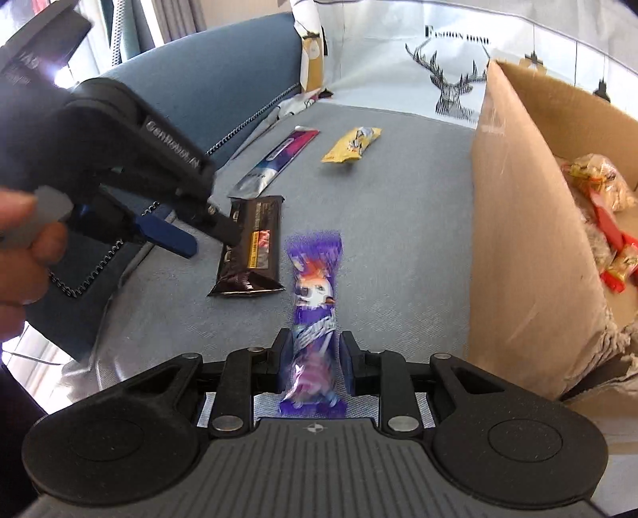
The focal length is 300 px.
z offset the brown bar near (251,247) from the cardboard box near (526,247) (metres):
0.119
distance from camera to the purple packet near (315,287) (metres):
0.148
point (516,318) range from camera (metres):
0.112
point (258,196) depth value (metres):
0.292
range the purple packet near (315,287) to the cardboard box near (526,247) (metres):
0.106
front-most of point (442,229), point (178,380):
point (178,380)
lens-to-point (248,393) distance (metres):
0.069
